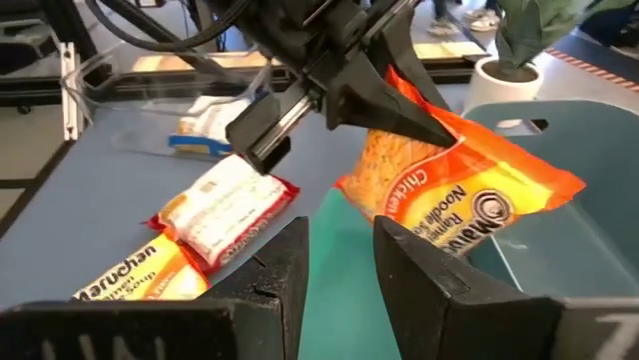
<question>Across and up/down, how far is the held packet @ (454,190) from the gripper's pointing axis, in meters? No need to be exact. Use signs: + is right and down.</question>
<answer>0.07, 0.02</answer>
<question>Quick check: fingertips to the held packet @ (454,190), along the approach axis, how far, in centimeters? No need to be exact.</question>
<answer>9</answer>
